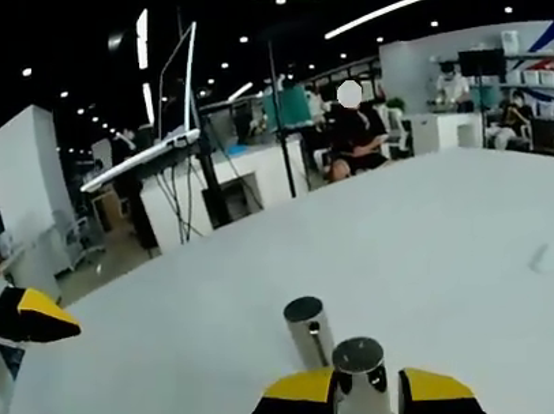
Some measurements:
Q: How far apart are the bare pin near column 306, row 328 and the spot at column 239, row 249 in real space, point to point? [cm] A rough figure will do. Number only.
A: 28
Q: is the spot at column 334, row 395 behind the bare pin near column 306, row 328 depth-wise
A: no
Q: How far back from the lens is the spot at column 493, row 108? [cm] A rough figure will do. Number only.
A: 285
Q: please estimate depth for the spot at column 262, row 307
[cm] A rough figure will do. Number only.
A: 25
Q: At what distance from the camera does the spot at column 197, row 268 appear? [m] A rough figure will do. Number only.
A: 0.37
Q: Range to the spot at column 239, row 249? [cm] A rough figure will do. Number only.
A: 39
